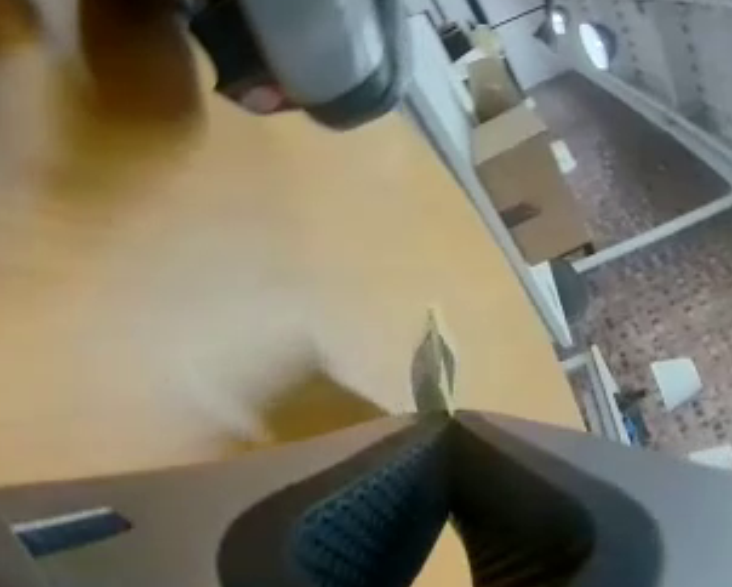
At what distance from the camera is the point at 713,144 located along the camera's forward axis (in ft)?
7.071

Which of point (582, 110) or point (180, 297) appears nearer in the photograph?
point (180, 297)

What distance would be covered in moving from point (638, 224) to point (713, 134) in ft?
4.506

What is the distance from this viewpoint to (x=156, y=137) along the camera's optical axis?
6.53 inches

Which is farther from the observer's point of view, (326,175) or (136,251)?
(326,175)

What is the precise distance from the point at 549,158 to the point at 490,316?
286 millimetres

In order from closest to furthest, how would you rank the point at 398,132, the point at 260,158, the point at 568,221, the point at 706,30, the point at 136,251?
the point at 136,251
the point at 260,158
the point at 398,132
the point at 568,221
the point at 706,30

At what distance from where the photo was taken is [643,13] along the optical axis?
2245 millimetres

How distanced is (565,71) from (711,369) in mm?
4492

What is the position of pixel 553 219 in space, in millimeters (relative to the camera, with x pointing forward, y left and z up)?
(573, -327, 124)

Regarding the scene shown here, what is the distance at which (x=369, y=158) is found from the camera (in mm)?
330

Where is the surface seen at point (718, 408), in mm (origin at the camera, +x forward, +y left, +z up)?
(1424, -1851, -745)

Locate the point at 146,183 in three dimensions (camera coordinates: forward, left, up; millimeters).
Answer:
(157, 102, 46)

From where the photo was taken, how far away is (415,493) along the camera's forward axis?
0.097 metres

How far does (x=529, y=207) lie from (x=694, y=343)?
2.102 metres

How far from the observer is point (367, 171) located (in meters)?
0.319

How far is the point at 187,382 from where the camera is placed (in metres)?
0.146

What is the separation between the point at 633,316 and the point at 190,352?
2.725 metres

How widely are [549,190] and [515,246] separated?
0.128 meters

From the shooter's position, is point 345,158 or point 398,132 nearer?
point 345,158

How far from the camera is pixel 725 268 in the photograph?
1739 millimetres

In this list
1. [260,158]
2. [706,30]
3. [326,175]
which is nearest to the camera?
[260,158]

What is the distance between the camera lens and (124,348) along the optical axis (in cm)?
13.2
